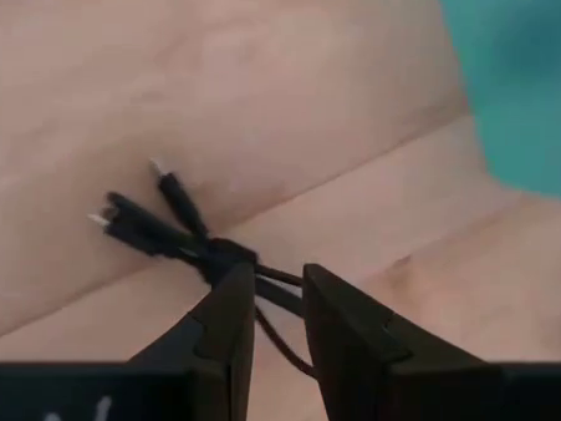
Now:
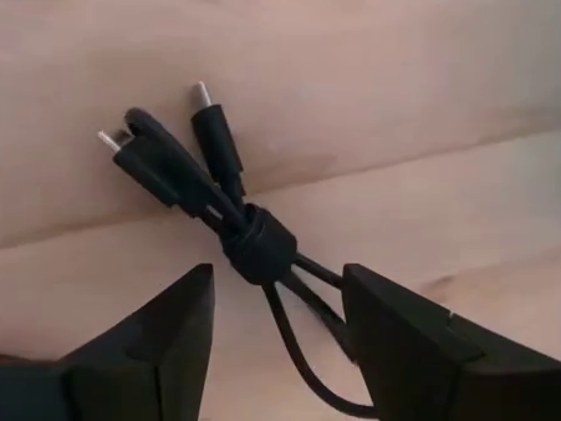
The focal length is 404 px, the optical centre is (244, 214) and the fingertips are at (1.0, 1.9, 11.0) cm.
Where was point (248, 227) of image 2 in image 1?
[214, 257]
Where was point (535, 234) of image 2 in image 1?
[471, 205]
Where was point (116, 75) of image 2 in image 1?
[94, 168]
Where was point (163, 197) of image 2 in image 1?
[147, 250]
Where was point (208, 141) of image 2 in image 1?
[173, 200]
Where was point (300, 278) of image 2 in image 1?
[276, 285]
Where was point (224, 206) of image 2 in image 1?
[191, 245]
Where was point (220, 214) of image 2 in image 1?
[193, 252]
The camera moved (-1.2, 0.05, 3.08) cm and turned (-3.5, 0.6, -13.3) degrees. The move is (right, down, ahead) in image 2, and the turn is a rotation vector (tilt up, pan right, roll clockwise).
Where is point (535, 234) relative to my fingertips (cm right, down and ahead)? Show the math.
Match in image 1: (471, 205)
Lens distortion: small
Without the rotation = (471, 205) rotated by (3.5, -0.6, 13.3) degrees = (464, 232)
Disparity in x = 464 - 535 = -71 px
Pixels from centre = 464 - 244 = 220 px
Depth = (focal length * move right - pixels from centre * move ahead) / disparity = (404 * (-1.2) - 220 * 3.08) / (-71) = (-484.8 - 677.6) / (-71) = -1162.4 / (-71) = 16.4 cm
Right of the camera ~ 12.0 cm
Down from the camera ~ 0.8 cm
From the fingertips = (right, down, depth) - fingertips = (12.0, 0.8, 16.4) - (1.0, 1.9, 11.0) = (11.0, -1.1, 5.4) cm
Between the fingers? no
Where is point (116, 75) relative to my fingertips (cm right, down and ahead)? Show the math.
Match in image 1: (94, 168)
Lens distortion: small
Without the rotation = (94, 168) rotated by (3.5, -0.6, 13.3) degrees = (105, 108)
Disparity in y = 108 - 75 = 33 px
Pixels from centre = 108 - 214 = -106 px
Depth = (focal length * move down - pixels from centre * move ahead) / disparity = (404 * 0.05 - (-106) * 3.08) / 33 = (20.2 - (-326.48)) / 33 = 346.68 / 33 = 10.5 cm
Right of the camera = (x - centre x) * depth / focal length = (116 - 244) * 10.5 / 404 = -3.3 cm
Down from the camera = (y - centre y) * depth / focal length = (75 - 214) * 10.5 / 404 = -3.6 cm
From the fingertips = (right, down, depth) - fingertips = (-3.3, -3.6, 10.5) - (1.0, 1.9, 11.0) = (-4.3, -5.5, -0.5) cm
Between the fingers? no
